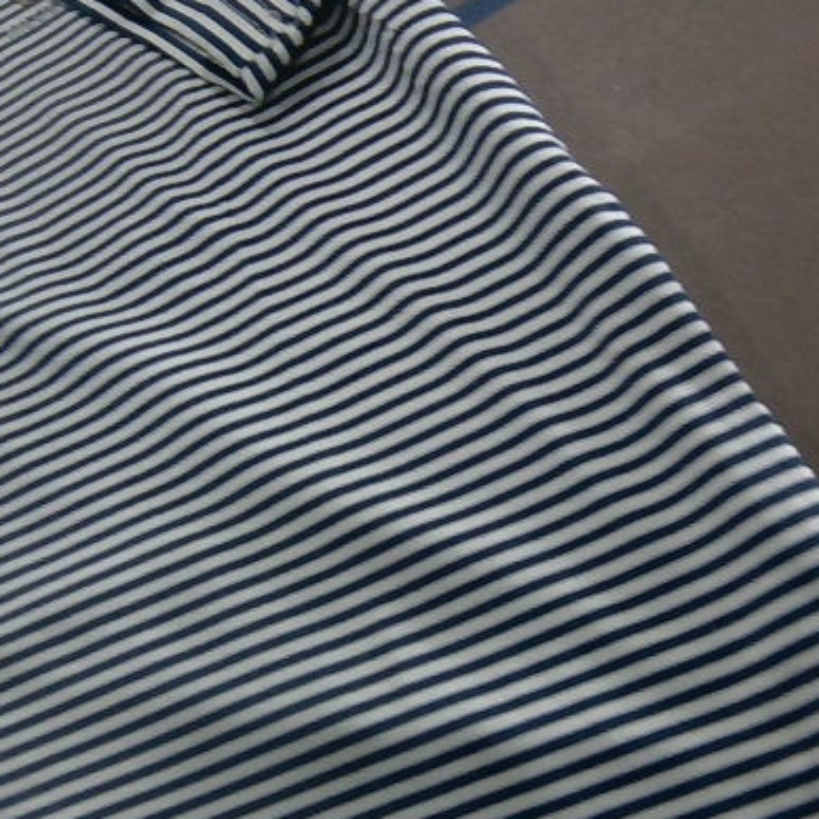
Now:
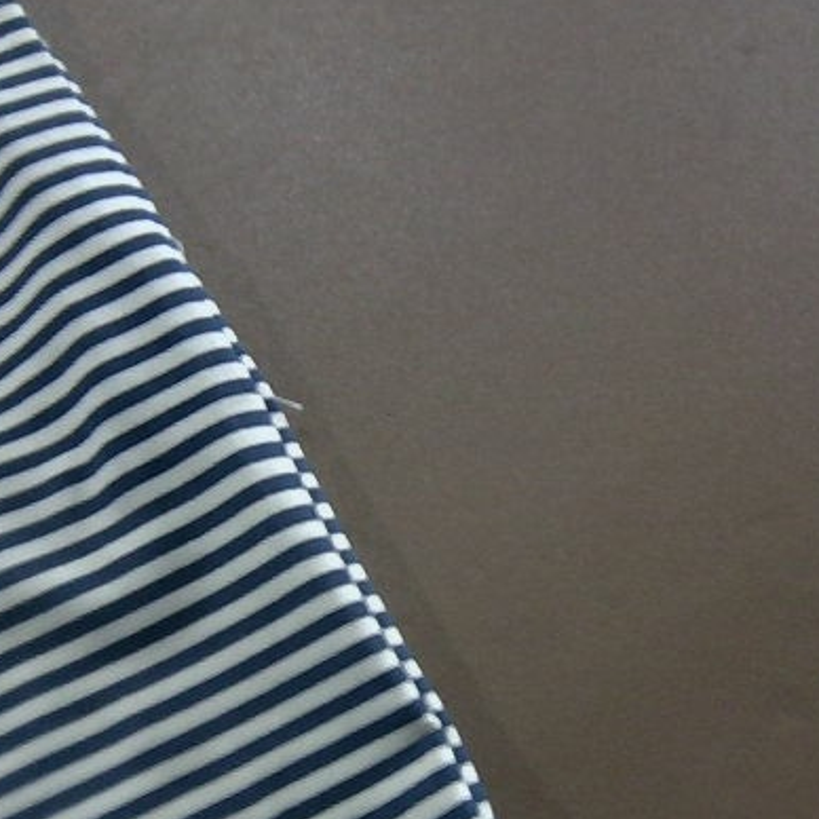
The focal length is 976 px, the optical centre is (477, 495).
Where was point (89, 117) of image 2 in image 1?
[801, 464]
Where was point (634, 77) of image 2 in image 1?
out of view
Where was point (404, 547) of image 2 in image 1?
out of view
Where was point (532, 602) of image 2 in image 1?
out of view
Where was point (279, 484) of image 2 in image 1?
out of view
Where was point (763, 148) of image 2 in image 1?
out of view
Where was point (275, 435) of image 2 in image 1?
out of view
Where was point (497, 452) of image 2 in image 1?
out of view
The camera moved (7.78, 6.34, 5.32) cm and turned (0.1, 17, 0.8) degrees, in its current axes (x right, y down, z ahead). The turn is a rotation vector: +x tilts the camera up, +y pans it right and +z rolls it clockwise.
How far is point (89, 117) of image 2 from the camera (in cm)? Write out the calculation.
Match in image 1: (801, 464)
Lens distortion: small
Corrected for the turn = (801, 464) rotated by (-0.1, -17, -0.8) degrees = (500, 465)
Parallax in x = 500 - 89 = 411 px
Pixels from centre = 500 - 477 = 23 px
Depth = (focal length * move right - pixels from centre * move ahead) / parallax = (976 * 7.78 - 23 * 5.32) / 411 = (7593.28 - 122.36) / 411 = 7470.92 / 411 = 18.2 cm
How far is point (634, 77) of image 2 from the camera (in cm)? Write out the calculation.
Match in image 1: out of view, so can't triangulate
Estimated depth: about 19.8 cm
